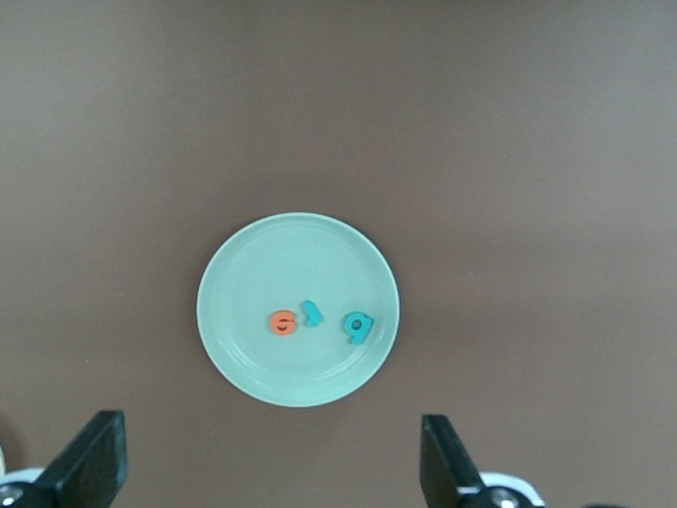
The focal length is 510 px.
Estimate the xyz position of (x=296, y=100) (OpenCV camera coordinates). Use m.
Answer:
(-0.041, -0.149, 0.485)

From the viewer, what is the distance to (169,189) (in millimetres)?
495

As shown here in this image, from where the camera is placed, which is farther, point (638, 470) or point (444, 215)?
point (638, 470)

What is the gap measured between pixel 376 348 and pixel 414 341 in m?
0.045

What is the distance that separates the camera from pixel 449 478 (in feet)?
0.397

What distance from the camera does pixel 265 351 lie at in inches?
20.59

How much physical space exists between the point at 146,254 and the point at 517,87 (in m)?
0.403

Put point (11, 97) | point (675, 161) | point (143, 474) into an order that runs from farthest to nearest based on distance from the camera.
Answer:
point (143, 474), point (675, 161), point (11, 97)

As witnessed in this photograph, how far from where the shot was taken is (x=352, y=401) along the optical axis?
21.40 inches

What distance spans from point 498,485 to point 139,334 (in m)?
0.476

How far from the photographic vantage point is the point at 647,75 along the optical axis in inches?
19.49

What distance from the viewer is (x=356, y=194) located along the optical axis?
0.504 meters

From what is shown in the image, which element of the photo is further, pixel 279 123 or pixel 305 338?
pixel 305 338

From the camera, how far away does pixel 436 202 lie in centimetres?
50.9

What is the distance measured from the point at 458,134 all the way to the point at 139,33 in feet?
1.058

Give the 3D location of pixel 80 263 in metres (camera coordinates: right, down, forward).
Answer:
(-0.265, 0.010, 0.505)

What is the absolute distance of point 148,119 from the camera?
481 millimetres

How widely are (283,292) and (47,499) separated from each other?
0.406m

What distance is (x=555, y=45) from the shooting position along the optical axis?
0.486m

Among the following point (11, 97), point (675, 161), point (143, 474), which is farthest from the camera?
point (143, 474)

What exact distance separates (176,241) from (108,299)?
0.096 metres

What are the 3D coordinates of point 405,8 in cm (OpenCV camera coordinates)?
(6.3, -23.1, 47.4)

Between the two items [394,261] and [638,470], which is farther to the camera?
[638,470]
